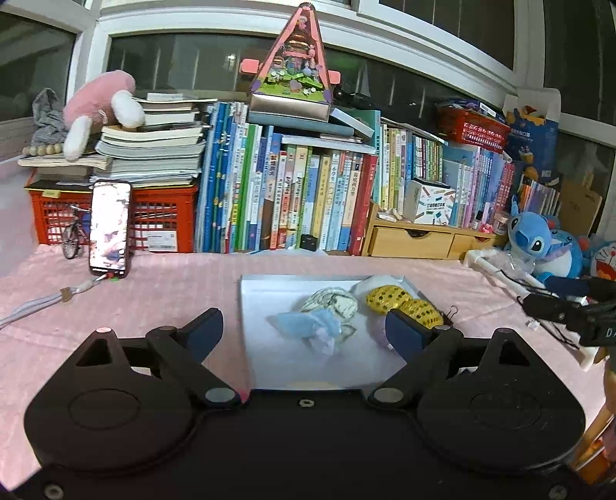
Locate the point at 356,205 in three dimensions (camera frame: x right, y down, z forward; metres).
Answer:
(0.112, -0.083, 0.629)

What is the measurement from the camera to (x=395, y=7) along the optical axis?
65.3 cm

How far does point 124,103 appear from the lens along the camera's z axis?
0.382 m

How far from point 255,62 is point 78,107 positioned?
37.4 cm

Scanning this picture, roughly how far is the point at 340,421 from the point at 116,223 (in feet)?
1.577

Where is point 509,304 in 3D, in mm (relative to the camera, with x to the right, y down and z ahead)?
(451, 138, 512)

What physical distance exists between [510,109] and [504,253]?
0.503 metres

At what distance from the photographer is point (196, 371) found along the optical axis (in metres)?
0.068

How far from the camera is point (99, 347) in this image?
0.240ft

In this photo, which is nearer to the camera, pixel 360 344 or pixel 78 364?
pixel 78 364

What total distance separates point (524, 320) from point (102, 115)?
90.4 centimetres

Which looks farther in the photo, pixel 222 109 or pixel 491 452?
pixel 222 109

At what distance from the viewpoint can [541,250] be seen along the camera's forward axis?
57.3 cm

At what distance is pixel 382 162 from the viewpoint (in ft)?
2.087

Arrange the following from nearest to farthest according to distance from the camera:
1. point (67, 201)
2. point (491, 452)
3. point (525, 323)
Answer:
point (491, 452) < point (67, 201) < point (525, 323)

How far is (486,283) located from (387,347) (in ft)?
1.315

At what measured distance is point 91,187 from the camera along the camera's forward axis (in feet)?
1.302

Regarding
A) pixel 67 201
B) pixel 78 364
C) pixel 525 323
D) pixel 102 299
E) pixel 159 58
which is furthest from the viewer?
pixel 159 58

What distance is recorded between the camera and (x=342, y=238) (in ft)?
2.159

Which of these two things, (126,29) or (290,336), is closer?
(290,336)

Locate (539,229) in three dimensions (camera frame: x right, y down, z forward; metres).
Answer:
(0.616, -0.035, 0.574)

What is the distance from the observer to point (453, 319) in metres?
0.450

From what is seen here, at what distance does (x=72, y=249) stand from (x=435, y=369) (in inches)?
23.52
